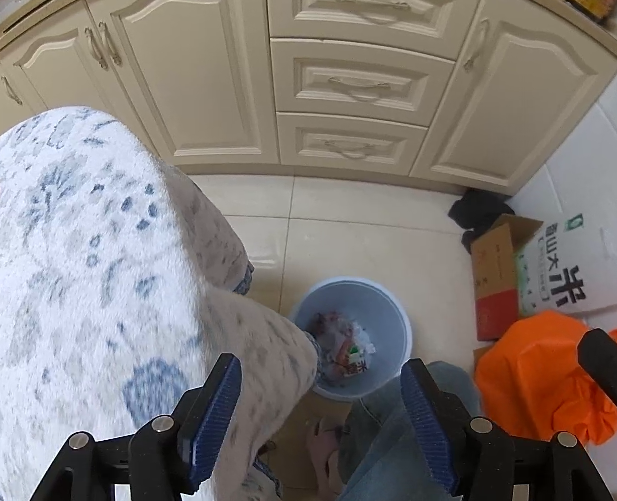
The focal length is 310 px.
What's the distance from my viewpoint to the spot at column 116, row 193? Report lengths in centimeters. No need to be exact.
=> About 16 centimeters.
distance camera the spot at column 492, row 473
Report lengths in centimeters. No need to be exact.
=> About 5 centimeters.
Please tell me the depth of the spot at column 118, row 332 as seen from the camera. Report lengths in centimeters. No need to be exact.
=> About 13 centimeters.
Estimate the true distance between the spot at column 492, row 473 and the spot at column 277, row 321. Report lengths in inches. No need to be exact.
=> About 8 inches.
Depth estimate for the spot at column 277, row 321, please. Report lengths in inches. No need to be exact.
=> About 10 inches.
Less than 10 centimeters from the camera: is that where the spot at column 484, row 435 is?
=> Yes.
